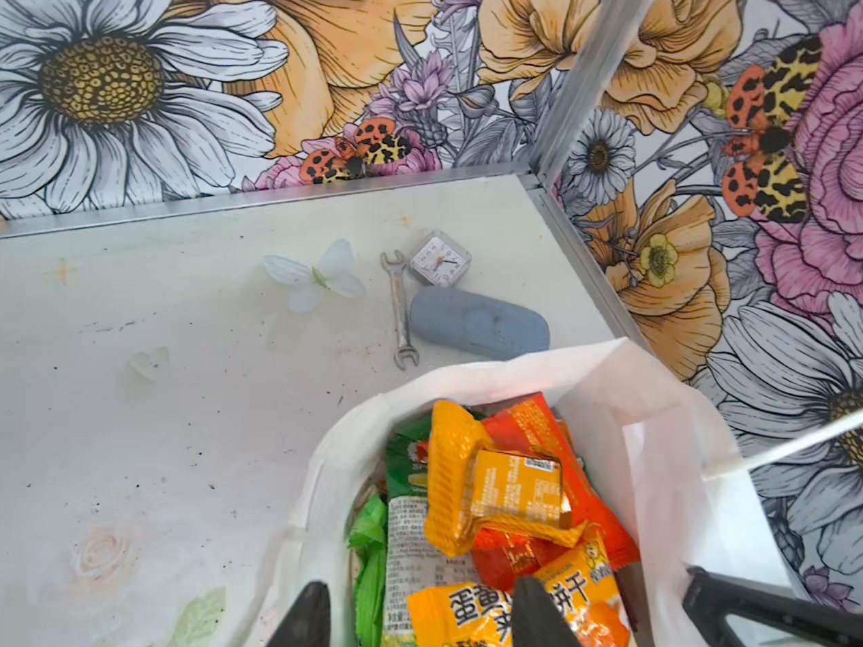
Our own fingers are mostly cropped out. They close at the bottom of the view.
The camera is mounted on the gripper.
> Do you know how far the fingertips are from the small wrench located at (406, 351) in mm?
410 mm
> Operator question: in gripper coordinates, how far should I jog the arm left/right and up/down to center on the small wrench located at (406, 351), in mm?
left by 14 mm, down by 141 mm
